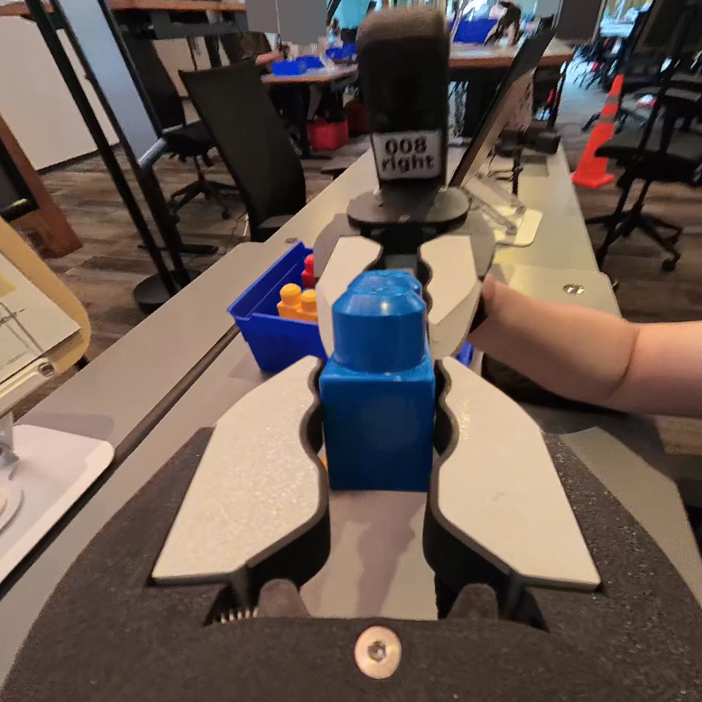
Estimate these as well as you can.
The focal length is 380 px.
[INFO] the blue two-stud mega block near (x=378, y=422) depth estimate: 4 inches
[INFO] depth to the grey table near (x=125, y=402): 20 inches
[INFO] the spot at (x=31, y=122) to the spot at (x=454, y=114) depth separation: 97 inches
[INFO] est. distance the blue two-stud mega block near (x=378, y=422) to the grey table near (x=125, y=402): 20 inches
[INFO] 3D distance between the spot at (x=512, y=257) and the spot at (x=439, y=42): 28 inches
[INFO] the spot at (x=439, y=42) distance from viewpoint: 7 inches
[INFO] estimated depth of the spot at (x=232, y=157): 51 inches
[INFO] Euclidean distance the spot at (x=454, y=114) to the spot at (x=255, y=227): 44 inches
